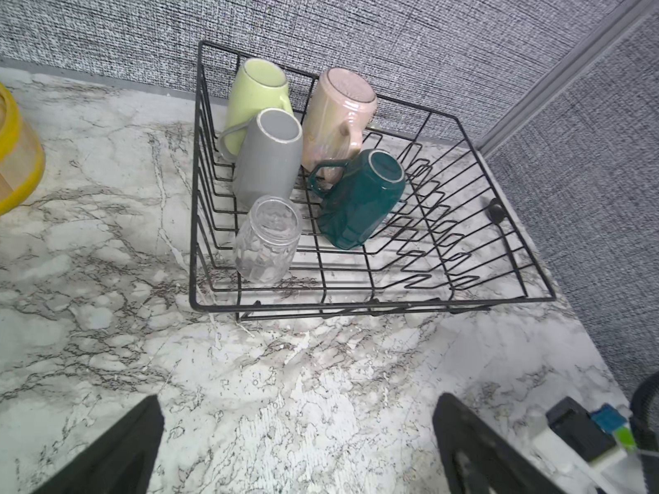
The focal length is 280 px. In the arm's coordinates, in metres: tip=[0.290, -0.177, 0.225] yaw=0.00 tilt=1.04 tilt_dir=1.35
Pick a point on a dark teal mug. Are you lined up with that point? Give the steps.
Dark teal mug: at (363, 198)
Spot straight below the gripper: (217, 420)
Offset right in the image ~ 0.123 m
Offset up in the image ~ 0.205 m
Image right, in the arm's axes = (cos(yaw), sin(yaw)) = (cos(0.00), sin(0.00)) = (1.000, 0.000)
Image up, in the arm's axes = (-sin(yaw), cos(yaw)) = (0.000, 1.000)
Move = offset right * image right + offset up * image up = 0.123 * (1.000, 0.000) + 0.205 * (0.000, 1.000) = (0.123, 0.205) m
Goal = tip + move = (0.290, -0.177) + (0.123, 0.205) = (0.413, 0.028) m
Length of the move = sqrt(0.123**2 + 0.205**2) = 0.239 m
Lined up (within 0.02 m)? 0.239 >= 0.02, so no
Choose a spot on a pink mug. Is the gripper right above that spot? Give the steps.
Pink mug: at (343, 101)
Spot straight below the gripper: (217, 420)
Offset right in the image ~ 0.093 m
Offset up in the image ~ 0.316 m
Image right, in the arm's axes = (cos(yaw), sin(yaw)) = (cos(0.00), sin(0.00)) = (1.000, 0.000)
Image up, in the arm's axes = (-sin(yaw), cos(yaw)) = (0.000, 1.000)
Move = offset right * image right + offset up * image up = 0.093 * (1.000, 0.000) + 0.316 * (0.000, 1.000) = (0.093, 0.316) m
Goal = tip + move = (0.290, -0.177) + (0.093, 0.316) = (0.383, 0.139) m
Length of the move = sqrt(0.093**2 + 0.316**2) = 0.329 m
Lined up (within 0.02 m)? 0.329 >= 0.02, so no
